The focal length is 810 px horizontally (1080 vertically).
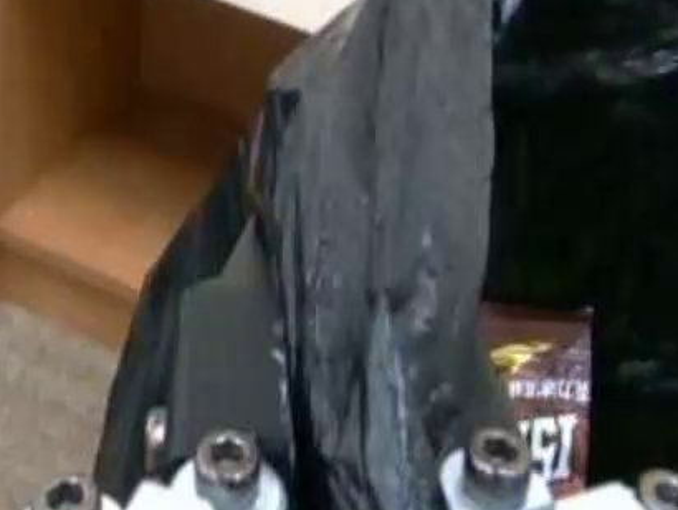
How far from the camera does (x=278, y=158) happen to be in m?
0.13

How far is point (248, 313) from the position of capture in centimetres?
11.6

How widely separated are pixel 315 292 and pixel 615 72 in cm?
10.9

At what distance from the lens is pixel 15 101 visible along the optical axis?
660 mm

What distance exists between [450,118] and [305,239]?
2.5 cm

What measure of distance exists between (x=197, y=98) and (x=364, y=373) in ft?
2.83

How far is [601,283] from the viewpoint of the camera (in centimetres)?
22.3

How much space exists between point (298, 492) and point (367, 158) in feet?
0.12

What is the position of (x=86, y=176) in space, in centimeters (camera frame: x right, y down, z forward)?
(-25.1, -5.9, 77.4)

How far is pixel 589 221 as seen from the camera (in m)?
0.21

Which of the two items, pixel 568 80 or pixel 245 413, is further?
pixel 568 80

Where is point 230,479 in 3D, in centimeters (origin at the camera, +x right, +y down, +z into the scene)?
(-1.3, 2.0, 9.3)

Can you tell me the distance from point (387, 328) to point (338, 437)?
1.3cm

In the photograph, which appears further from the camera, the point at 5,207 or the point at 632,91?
the point at 5,207

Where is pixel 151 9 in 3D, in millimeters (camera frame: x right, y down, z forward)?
(-217, -211, 908)

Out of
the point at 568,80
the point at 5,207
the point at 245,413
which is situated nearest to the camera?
the point at 245,413

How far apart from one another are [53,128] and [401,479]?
2.351 ft

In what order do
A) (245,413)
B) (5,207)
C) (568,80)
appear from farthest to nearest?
1. (5,207)
2. (568,80)
3. (245,413)

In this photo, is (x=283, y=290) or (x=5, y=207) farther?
(x=5, y=207)

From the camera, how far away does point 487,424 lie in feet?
0.34

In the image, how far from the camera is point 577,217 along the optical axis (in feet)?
0.70

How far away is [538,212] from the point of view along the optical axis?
0.21 m

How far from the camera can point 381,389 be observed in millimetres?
103
